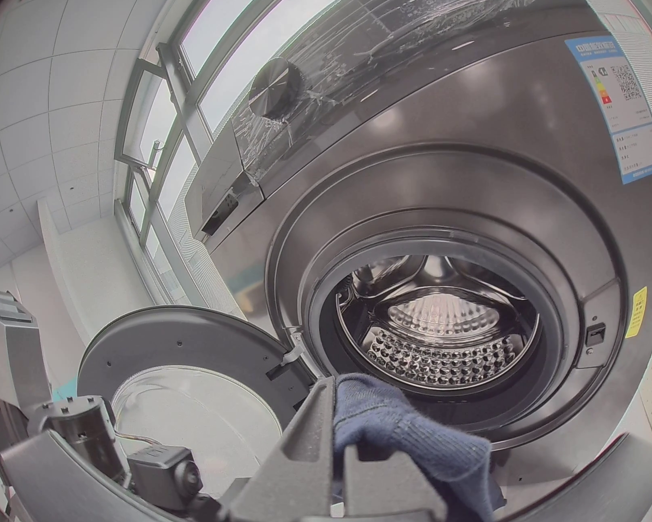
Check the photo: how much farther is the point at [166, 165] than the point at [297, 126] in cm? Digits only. 149.8
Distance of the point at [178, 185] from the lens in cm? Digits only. 169.5
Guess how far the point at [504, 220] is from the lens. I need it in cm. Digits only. 12.7
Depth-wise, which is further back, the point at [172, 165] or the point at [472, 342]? point at [172, 165]
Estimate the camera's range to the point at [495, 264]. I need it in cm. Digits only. 13.7
